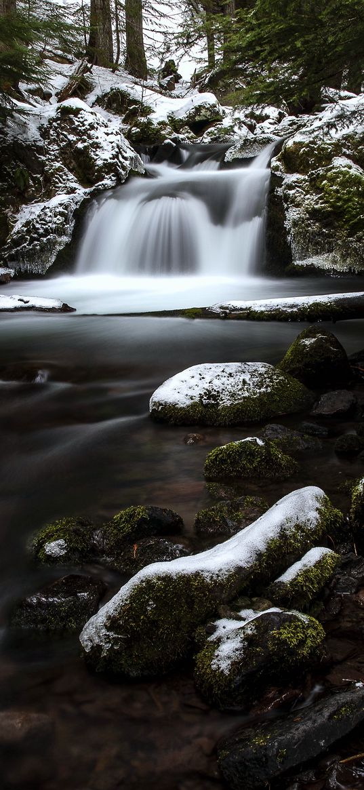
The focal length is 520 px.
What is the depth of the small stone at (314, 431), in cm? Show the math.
Edge pixels: (300, 425), (328, 434)
Actual span ≈ 26.5 cm
Span in pixels = √((328 − 300)² + (434 − 425)²) = 29 px
Depth = focal length × actual span ÷ span in pixels = 520 × 26.5 ÷ 29 = 475.2 cm
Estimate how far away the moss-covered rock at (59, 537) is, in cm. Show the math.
Edge pixels: (31, 544), (95, 544)
Actual span ≈ 38.3 cm
Span in pixels = 95 − 31 = 64 px
Depth = focal length × actual span ÷ span in pixels = 520 × 38.3 ÷ 64 = 311.2 cm
